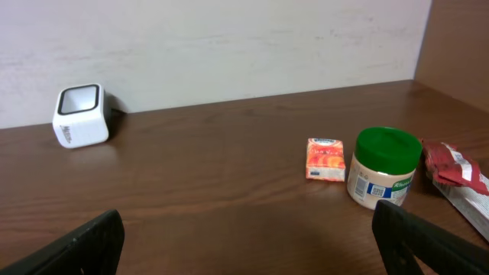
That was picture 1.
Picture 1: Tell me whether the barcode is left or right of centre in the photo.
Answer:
Right
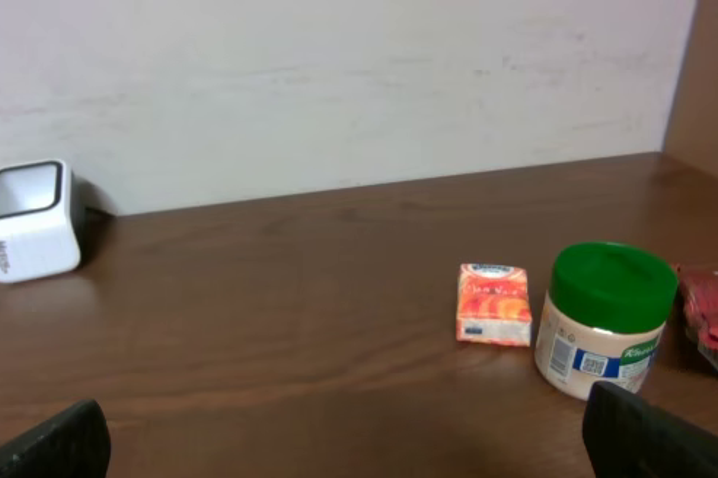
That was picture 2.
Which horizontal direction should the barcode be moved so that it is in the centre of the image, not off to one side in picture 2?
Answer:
Left
